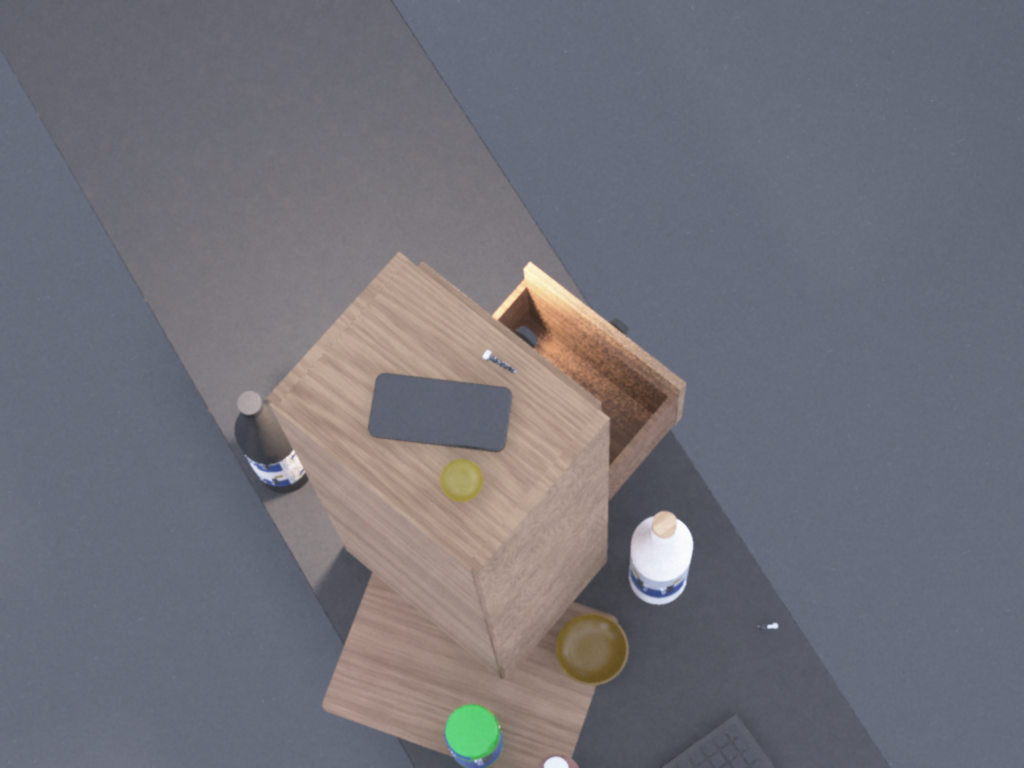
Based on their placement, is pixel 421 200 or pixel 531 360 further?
pixel 421 200

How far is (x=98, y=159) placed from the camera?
2947 mm

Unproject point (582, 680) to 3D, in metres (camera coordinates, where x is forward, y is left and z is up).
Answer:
(2.682, -0.092, -0.386)

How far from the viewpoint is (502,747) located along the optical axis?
266.2 cm

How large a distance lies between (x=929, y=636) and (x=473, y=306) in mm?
1727

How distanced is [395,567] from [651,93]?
1.673 m

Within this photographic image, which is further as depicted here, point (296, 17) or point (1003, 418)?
point (1003, 418)

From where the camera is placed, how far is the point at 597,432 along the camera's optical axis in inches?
82.32

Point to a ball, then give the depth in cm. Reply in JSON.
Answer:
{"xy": [461, 480], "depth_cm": 203.8}

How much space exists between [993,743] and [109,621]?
5.127 feet

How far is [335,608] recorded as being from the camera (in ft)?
8.991

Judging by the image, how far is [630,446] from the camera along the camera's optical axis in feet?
8.124

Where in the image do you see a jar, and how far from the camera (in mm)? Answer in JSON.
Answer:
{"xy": [474, 736], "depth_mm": 2559}

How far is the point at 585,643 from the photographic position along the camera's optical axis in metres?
2.709

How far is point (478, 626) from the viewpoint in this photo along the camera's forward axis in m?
2.396

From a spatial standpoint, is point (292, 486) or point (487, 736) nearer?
point (487, 736)

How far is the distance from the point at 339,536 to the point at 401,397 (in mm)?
623

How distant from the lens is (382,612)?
273.6 cm

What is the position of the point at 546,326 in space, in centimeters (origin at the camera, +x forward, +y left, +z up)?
(263.2, -4.4, 7.3)
